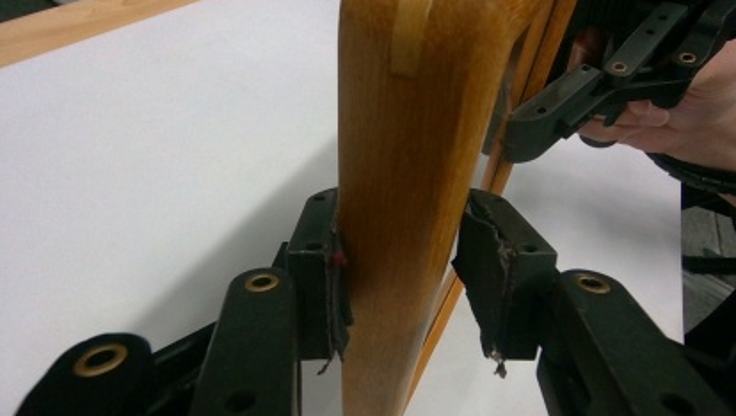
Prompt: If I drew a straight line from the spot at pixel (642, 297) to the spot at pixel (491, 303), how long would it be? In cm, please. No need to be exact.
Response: 27

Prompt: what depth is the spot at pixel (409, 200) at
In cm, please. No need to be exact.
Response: 7

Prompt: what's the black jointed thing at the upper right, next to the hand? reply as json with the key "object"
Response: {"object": "gripper finger"}

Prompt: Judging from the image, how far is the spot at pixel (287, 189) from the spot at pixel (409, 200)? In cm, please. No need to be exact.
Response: 21

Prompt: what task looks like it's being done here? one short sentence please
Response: a wooden object is being gripped or held upright on a white surface.

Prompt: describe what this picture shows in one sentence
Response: two black gripper fingers with worn pads are on either side of a glossy brown wooden piece over a white surface, with another black gripper and part of a person's hand at the upper right.

